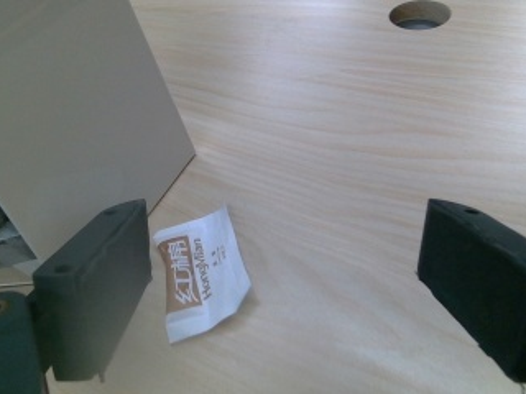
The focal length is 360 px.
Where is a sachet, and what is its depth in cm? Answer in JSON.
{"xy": [203, 273], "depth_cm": 19.9}
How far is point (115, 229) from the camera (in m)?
0.083
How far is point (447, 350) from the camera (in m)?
0.155
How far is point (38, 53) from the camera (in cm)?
14.3
